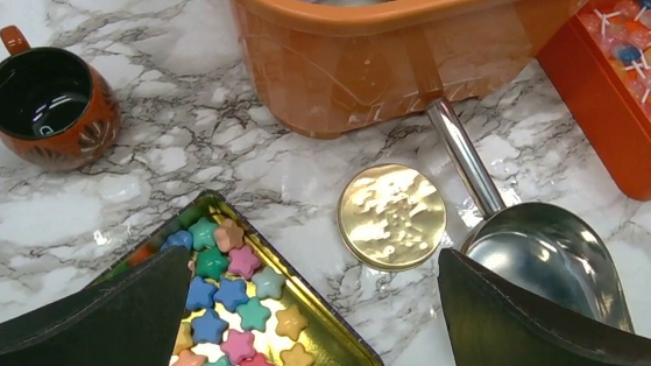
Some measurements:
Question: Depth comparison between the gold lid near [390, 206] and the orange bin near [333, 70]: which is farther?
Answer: the gold lid

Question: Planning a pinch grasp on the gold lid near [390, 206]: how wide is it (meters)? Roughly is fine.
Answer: 0.08 meters

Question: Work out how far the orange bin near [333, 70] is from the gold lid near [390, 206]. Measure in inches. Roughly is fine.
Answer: 5 inches

